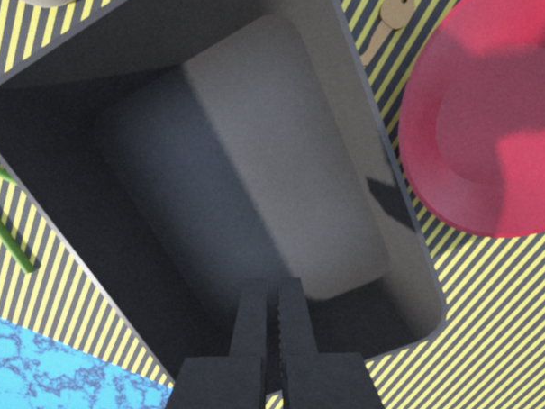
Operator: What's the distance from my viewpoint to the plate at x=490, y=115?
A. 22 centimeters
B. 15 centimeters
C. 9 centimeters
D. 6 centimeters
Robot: B. 15 centimeters
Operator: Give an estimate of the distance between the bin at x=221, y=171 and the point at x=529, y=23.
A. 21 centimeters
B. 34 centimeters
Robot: A. 21 centimeters
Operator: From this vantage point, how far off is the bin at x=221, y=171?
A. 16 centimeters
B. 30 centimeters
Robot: A. 16 centimeters
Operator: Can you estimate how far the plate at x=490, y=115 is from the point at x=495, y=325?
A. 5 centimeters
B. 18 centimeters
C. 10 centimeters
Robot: B. 18 centimeters
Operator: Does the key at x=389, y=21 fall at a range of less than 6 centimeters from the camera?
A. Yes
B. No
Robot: B. No
